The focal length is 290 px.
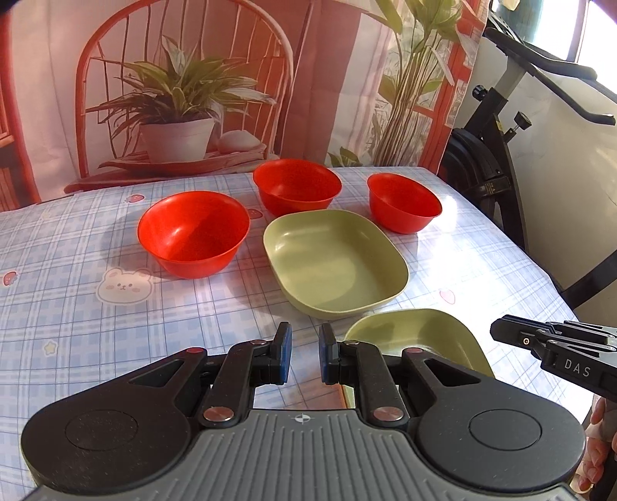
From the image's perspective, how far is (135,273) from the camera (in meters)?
0.288

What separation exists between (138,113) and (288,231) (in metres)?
0.378

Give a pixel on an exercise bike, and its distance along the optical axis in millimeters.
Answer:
(501,147), 674 millimeters

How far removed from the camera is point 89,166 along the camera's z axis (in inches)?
17.47

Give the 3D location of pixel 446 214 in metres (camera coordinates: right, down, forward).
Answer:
(0.272, -0.085, 0.490)

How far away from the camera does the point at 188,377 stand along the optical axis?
7.3 cm

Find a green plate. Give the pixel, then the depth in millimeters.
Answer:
(334, 262), 349 millimeters

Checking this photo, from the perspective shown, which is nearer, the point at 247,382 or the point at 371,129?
the point at 247,382

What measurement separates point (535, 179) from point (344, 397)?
3.667ft

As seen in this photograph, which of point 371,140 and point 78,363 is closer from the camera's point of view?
point 78,363

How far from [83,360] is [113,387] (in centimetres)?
22.0

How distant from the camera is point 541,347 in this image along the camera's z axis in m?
0.149

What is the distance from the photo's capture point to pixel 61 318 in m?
0.224

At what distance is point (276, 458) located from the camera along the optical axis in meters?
0.046

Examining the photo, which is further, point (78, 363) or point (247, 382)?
point (78, 363)

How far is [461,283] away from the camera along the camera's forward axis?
1.184 ft

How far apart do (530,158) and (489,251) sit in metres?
0.758

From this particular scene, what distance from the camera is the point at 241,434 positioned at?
52 millimetres

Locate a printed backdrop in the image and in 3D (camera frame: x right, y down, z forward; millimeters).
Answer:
[185,96], at (-215, -301, 439)

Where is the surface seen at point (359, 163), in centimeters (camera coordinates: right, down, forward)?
(15.3, -25.5, 72.4)
